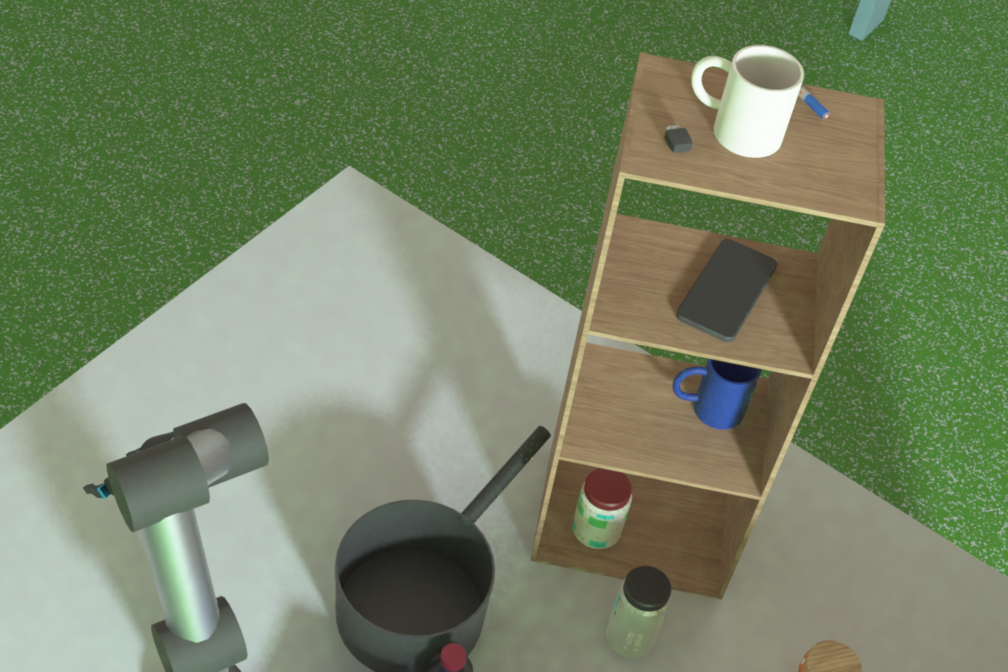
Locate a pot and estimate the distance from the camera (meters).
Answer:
[419, 575], 1.937 meters

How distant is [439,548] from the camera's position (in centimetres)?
195.0

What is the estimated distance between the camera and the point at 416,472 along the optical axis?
2.05 metres

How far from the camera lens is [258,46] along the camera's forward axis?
3.65 m

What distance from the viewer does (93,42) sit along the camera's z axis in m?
3.59

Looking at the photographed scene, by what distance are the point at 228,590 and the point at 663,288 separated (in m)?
0.70

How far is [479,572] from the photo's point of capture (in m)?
1.90

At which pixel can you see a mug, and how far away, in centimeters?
(749, 105), 141.9 centimeters

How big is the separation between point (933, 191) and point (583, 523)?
1.96 metres

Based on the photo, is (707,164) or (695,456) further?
(695,456)

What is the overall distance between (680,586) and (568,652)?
0.19 metres

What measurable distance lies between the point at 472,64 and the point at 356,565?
203.1cm

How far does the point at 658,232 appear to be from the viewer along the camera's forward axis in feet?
5.65

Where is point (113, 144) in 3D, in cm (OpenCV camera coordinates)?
(-90.3, -44.4, 336.7)

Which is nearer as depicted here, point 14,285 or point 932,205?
point 14,285

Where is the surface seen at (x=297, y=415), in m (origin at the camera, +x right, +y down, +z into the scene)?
(-0.297, 0.114, 2.092)

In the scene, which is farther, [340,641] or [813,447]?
[813,447]

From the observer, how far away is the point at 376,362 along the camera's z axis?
7.122ft

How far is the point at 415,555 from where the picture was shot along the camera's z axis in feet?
6.42
